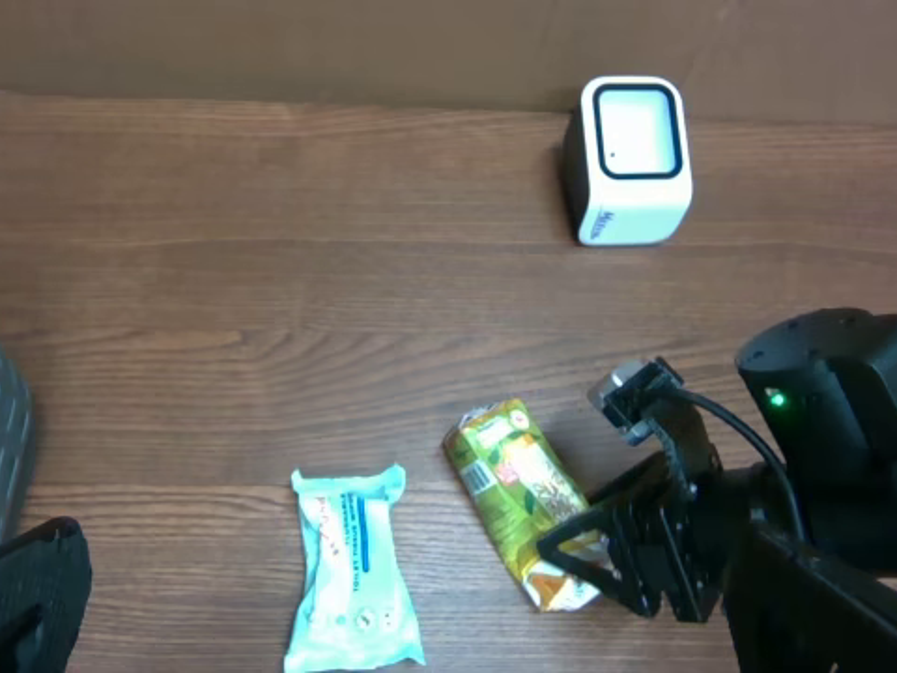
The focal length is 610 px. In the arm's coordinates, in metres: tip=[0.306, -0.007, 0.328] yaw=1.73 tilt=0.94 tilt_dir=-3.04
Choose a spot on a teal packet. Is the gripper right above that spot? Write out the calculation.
Teal packet: at (354, 634)
Spot straight below the gripper: (354, 627)
Error right in the image ≈ 0.000 m
Error up in the image ≈ -0.004 m
Image right, in the arm's axes = (cos(yaw), sin(yaw)) = (cos(1.73), sin(1.73)) = (-0.159, 0.987)
Image up, in the arm's axes = (-sin(yaw), cos(yaw)) = (-0.987, -0.159)
Move = error right × image right + error up × image up = 0.000 × (-0.159, 0.987) + (-0.004) × (-0.987, -0.159) = (0.004, 0.001) m
Target = tip + move = (0.306, -0.007) + (0.004, 0.001) = (0.310, -0.006) m
Length of the move = √(0.004² + 0.001²) = 0.004 m
Lined up (within 0.02 m)? 0.004 < 0.02, so yes
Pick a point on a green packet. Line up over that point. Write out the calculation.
Green packet: at (526, 494)
Spot straight below the gripper: (354, 627)
Error right in the image ≈ 0.109 m
Error up in the image ≈ 0.079 m
Image right, in the arm's axes = (cos(yaw), sin(yaw)) = (cos(1.73), sin(1.73)) = (-0.159, 0.987)
Image up, in the arm's axes = (-sin(yaw), cos(yaw)) = (-0.987, -0.159)
Move = error right × image right + error up × image up = 0.109 × (-0.159, 0.987) + 0.079 × (-0.987, -0.159) = (-0.095, 0.095) m
Target = tip + move = (0.306, -0.007) + (-0.095, 0.095) = (0.211, 0.088) m
Length of the move = √((-0.095)² + 0.095²) = 0.134 m
Lined up before moving (within 0.02 m)? 0.134 ≥ 0.02, so no
